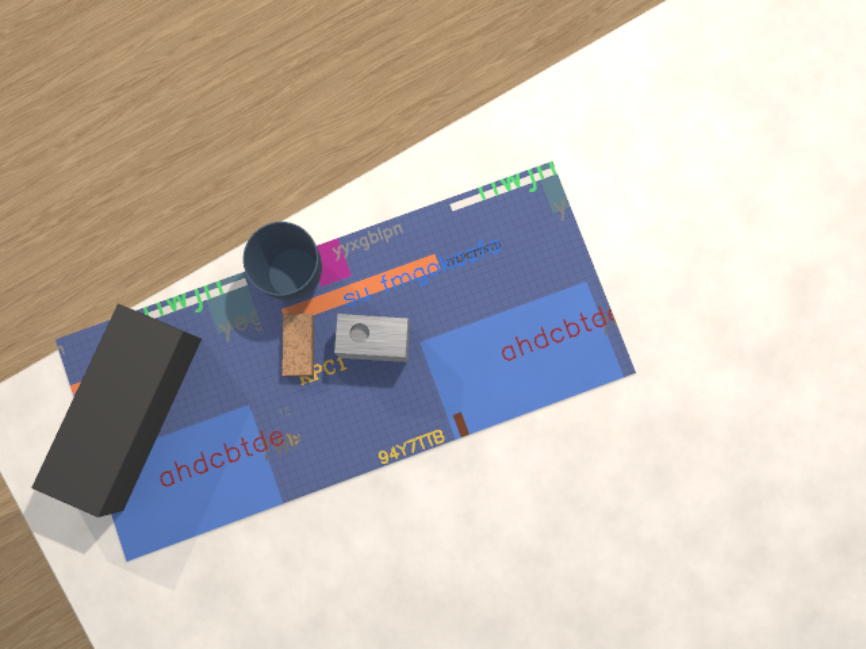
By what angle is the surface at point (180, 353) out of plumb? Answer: About 1 deg.
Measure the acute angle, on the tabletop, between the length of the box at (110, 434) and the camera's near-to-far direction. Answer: About 23 deg.
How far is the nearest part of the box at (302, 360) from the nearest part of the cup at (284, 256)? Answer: About 14 mm.
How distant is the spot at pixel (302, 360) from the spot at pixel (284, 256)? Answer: About 112 mm.
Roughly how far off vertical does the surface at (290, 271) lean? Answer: About 90 deg.
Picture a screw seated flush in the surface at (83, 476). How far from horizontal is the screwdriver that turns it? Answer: About 90 deg.
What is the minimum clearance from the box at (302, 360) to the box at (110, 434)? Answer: About 86 mm.
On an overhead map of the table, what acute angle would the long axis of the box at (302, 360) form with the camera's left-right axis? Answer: About 89 deg.
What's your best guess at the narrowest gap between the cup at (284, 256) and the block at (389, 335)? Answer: About 36 mm.
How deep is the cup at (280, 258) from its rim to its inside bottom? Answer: About 83 mm.
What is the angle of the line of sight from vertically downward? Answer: About 7 deg.
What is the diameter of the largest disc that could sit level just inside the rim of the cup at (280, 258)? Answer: About 68 mm.
